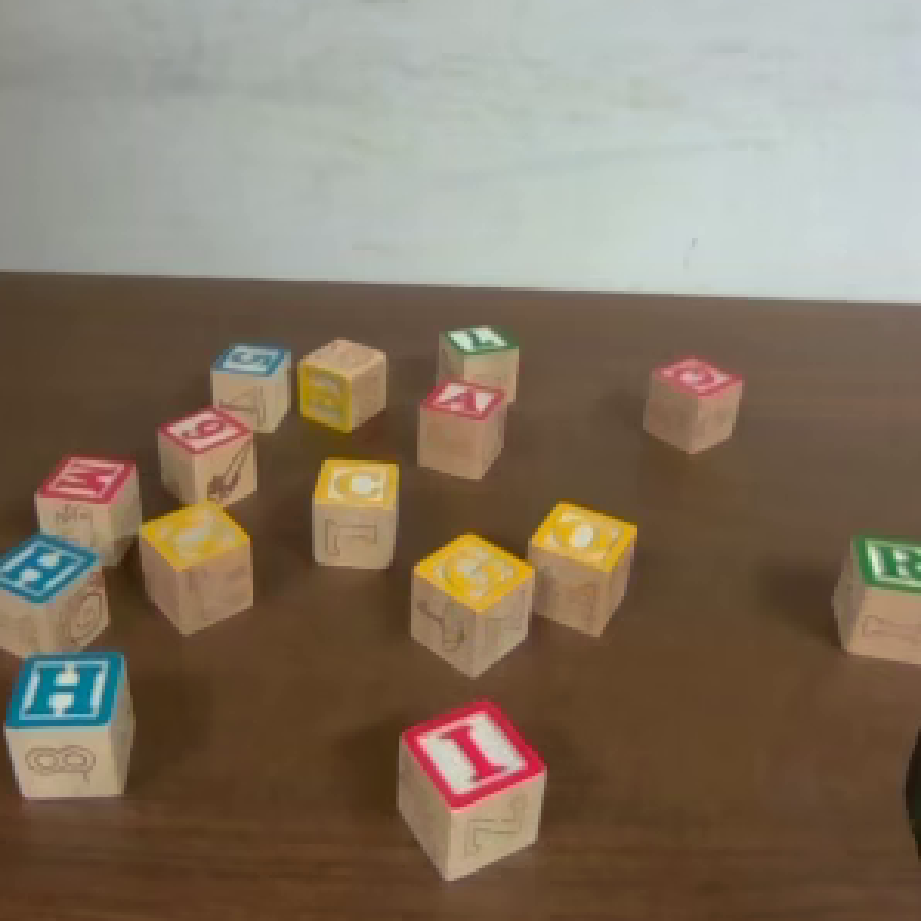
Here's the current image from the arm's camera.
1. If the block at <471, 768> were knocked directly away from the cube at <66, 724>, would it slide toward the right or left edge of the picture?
Right
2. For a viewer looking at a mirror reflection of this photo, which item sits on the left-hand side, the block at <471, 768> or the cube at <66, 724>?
The block
